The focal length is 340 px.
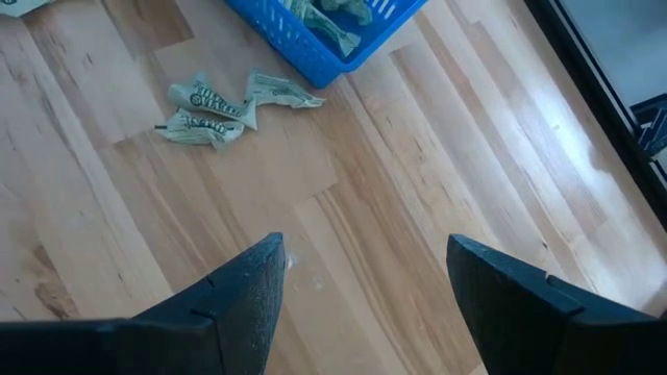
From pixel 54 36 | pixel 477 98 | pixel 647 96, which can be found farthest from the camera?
pixel 647 96

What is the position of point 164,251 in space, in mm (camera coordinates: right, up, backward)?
(-105, -38, -201)

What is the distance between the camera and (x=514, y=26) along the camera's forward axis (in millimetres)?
337

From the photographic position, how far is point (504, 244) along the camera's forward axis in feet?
0.910

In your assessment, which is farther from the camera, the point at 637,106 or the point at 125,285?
the point at 637,106

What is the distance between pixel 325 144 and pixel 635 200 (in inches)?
12.77

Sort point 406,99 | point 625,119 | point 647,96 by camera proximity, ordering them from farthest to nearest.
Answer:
point 647,96 → point 625,119 → point 406,99

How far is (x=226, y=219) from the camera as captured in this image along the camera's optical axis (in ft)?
0.709

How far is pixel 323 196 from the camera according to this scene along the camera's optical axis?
23.9 cm

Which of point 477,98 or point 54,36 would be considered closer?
point 54,36

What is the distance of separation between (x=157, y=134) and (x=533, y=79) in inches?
13.16

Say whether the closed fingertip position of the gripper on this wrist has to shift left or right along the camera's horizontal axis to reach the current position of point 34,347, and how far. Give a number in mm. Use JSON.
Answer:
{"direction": "left", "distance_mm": 43}

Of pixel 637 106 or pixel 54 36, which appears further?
pixel 637 106

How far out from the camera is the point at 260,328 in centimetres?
8.1

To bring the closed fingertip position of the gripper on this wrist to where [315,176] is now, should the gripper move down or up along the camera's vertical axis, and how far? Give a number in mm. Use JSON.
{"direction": "up", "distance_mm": 27}

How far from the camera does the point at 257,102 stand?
235 millimetres

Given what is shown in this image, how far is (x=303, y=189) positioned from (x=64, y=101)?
0.508ft

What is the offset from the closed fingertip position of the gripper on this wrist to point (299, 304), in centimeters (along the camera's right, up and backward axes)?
(-3.6, -5.7, -11.0)

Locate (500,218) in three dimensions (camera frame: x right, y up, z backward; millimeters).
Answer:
(135, -25, -281)

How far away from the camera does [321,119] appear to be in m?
0.251

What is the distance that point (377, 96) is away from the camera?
0.270 m

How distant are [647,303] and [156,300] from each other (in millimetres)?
414

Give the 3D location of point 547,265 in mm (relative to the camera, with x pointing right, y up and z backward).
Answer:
(178, -65, -286)

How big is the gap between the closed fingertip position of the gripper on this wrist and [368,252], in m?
0.134

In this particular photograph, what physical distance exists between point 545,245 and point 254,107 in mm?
265

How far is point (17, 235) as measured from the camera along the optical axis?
18.1 cm

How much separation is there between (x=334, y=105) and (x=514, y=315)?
209 millimetres
